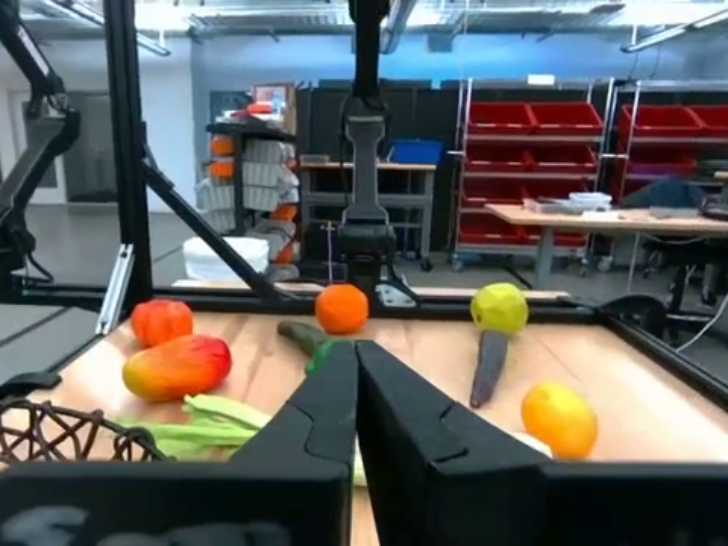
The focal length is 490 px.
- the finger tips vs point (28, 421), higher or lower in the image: higher
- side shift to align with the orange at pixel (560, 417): right 0.196 m
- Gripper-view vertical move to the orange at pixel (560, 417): down
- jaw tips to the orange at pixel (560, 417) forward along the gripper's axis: 0.232 m
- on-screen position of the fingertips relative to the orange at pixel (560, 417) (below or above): above
